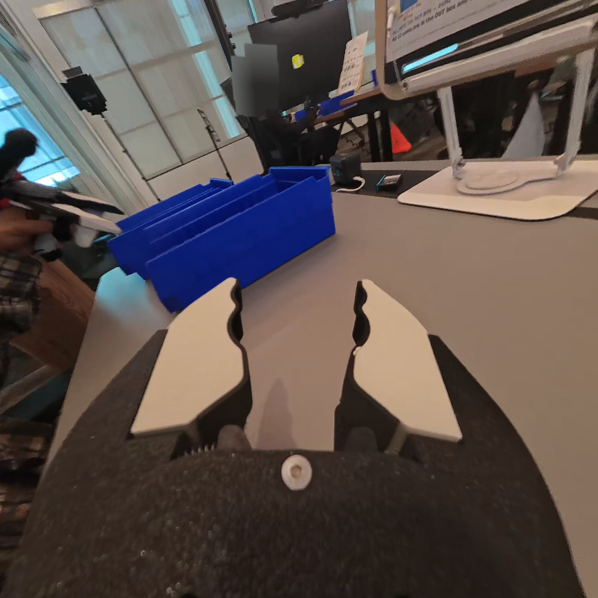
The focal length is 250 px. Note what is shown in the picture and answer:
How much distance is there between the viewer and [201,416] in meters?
0.062

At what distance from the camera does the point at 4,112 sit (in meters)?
3.240

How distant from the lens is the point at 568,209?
274 millimetres

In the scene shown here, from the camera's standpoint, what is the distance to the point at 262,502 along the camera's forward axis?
0.148 ft

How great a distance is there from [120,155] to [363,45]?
3.739 meters

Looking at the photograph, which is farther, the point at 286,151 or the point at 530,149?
the point at 286,151

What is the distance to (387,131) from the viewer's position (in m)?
2.245

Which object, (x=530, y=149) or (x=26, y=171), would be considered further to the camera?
(x=26, y=171)

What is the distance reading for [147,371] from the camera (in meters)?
0.074

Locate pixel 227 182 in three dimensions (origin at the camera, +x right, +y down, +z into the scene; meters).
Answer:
(-0.160, -0.261, 0.565)

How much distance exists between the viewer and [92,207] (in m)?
0.473

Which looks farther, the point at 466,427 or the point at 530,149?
the point at 530,149

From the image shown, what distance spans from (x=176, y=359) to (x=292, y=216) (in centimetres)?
31.8

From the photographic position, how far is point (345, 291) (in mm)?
299

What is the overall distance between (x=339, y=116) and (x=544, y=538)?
2.653m

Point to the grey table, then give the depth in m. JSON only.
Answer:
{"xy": [453, 291], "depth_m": 0.245}

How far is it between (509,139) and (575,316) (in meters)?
2.799

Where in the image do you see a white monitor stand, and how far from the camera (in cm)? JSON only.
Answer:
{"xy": [498, 191], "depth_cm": 34.5}

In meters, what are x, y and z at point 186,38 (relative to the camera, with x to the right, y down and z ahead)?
(-1.763, -4.079, 3.928)
